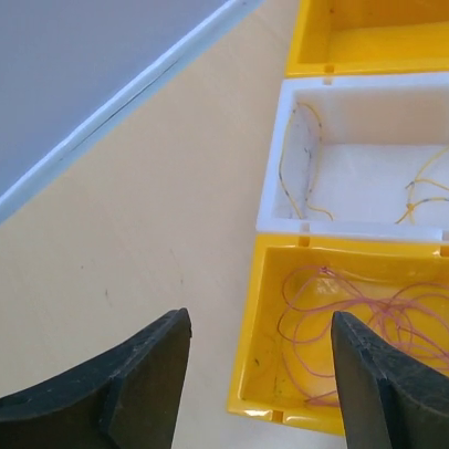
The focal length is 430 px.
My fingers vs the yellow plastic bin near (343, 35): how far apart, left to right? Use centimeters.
7.0 to the right
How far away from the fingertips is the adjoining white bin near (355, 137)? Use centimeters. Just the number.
25.7
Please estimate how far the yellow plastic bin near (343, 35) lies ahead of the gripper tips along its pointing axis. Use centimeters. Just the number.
34.4
